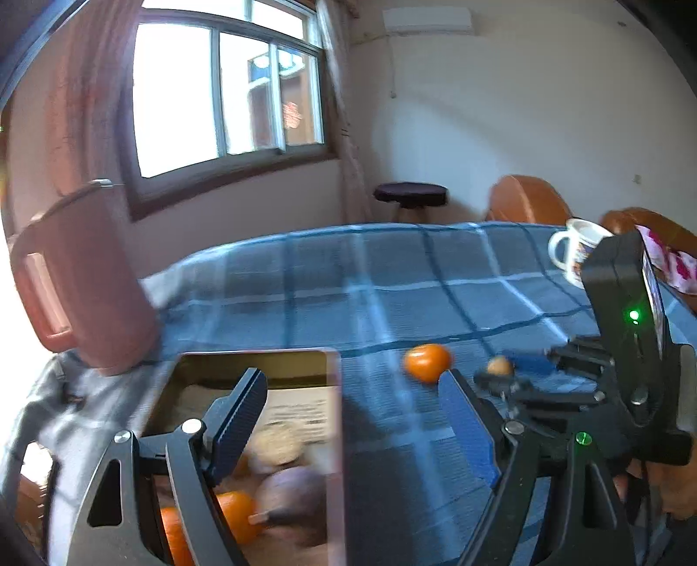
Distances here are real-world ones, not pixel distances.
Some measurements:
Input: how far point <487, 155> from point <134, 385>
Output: around 8.6 feet
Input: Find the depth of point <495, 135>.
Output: around 5.8 feet
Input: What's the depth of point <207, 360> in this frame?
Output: around 0.7 feet
